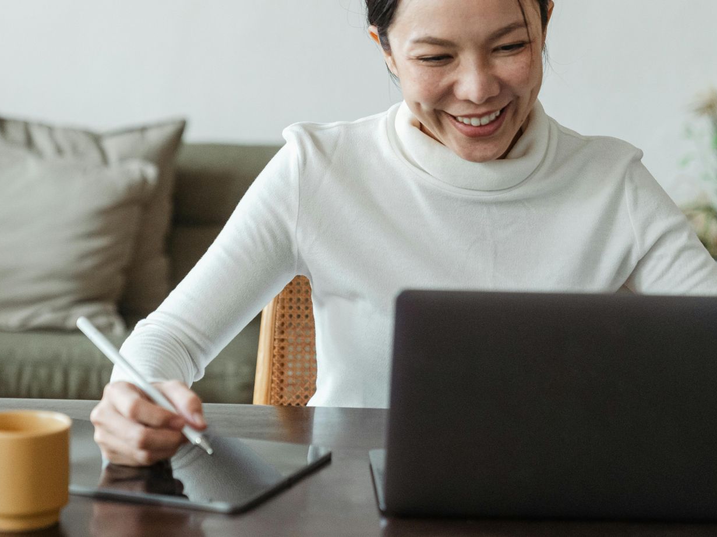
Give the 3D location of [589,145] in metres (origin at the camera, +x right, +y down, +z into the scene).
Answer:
(0.29, -0.15, 1.26)

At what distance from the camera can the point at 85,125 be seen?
9.73 ft

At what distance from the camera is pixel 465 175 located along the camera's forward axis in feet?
3.94

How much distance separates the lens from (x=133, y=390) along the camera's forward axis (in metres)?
0.82

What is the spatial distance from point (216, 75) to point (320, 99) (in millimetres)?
311

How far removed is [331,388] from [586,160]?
0.42 meters

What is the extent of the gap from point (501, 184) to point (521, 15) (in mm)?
203

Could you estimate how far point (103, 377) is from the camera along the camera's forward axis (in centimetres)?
224

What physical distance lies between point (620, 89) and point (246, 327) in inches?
50.4

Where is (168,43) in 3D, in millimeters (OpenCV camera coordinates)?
(-554, -655, 2923)

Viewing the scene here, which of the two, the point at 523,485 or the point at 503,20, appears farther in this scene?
the point at 503,20

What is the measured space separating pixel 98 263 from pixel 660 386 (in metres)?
1.99

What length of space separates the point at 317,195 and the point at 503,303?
60 centimetres

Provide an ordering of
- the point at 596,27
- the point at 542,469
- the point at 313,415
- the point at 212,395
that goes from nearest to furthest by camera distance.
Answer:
the point at 542,469 → the point at 313,415 → the point at 212,395 → the point at 596,27

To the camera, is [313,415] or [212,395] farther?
[212,395]

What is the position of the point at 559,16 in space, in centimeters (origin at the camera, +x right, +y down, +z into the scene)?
(56, -70, 283)

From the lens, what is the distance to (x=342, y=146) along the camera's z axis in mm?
1255

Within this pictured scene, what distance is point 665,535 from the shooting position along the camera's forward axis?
0.69 meters

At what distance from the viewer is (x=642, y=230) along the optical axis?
1211mm

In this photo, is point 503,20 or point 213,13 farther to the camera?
point 213,13

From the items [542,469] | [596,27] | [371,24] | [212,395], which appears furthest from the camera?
[596,27]

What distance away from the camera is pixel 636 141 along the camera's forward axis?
114 inches

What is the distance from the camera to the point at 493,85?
44.0 inches
